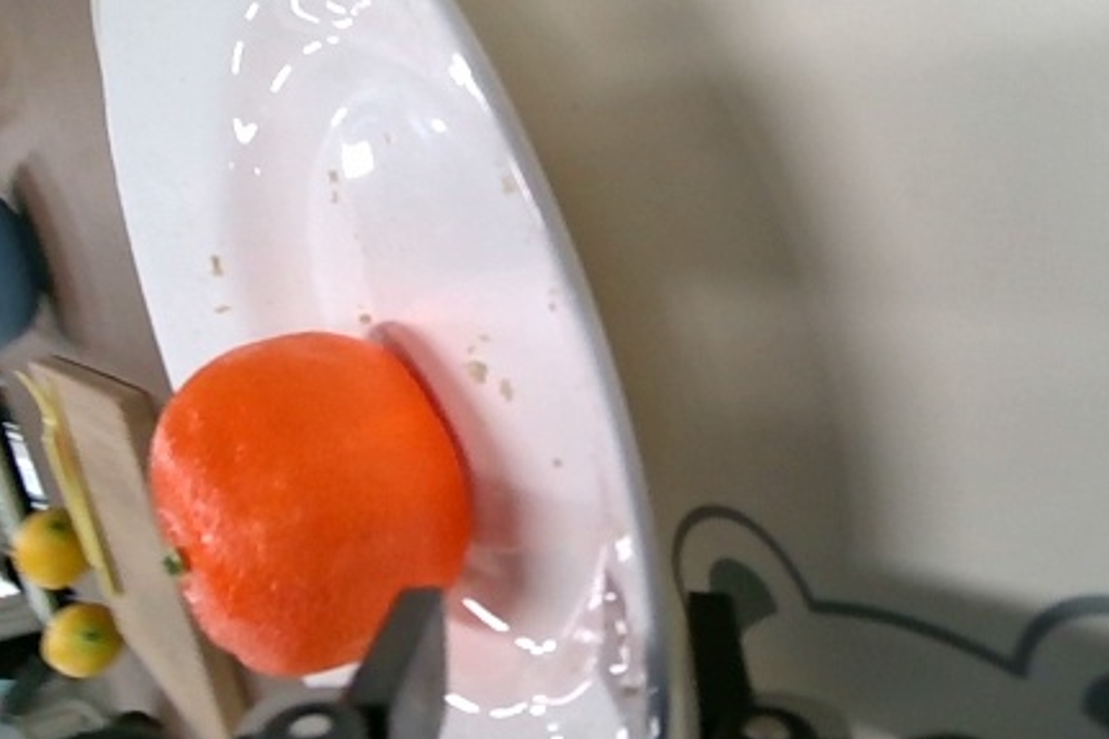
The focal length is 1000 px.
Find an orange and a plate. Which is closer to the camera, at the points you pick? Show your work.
Orange: at (307, 475), depth ≈ 19.6 cm
Plate: at (330, 173), depth ≈ 22.8 cm
Comparison: 19.6 < 22.8
Closer: orange
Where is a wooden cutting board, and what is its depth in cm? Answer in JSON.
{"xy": [106, 413], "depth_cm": 56.4}
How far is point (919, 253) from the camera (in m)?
0.121
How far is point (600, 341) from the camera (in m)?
0.120
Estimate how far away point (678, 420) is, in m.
0.167
